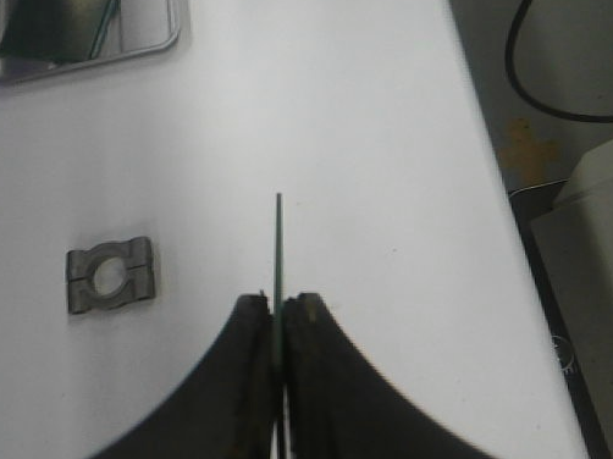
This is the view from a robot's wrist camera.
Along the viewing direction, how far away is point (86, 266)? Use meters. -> Roughly 0.356 m.
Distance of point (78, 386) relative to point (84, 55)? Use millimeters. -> Roughly 220 mm.
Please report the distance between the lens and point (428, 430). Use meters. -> Roughly 0.070 m.
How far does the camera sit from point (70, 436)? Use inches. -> Roughly 13.4 in.
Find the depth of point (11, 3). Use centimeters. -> Roughly 42.5 cm.
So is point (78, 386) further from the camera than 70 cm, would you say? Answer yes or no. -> No.
